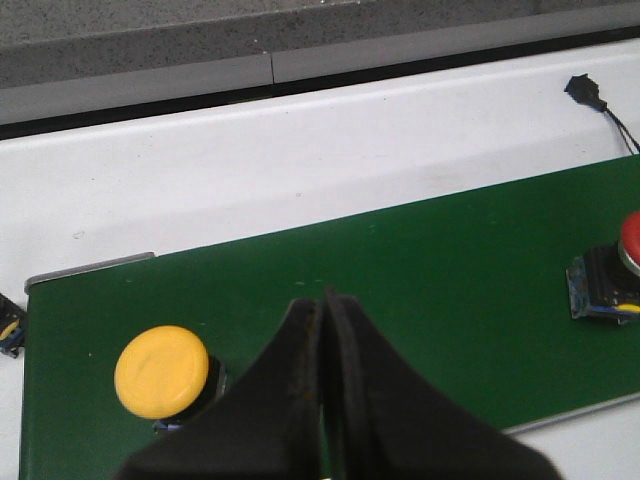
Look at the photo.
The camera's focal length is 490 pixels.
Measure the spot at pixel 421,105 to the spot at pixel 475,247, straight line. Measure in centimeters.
It comes to 19.4 centimeters.
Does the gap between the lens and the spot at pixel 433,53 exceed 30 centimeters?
Yep.
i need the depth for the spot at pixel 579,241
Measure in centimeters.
Its depth is about 31.3 centimeters.
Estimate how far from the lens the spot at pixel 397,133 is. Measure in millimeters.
It's roughly 444 millimeters from the lens.
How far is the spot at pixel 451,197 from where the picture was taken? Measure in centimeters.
About 32.9 centimeters from the camera.
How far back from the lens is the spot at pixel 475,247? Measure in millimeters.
I'd estimate 311 millimeters.
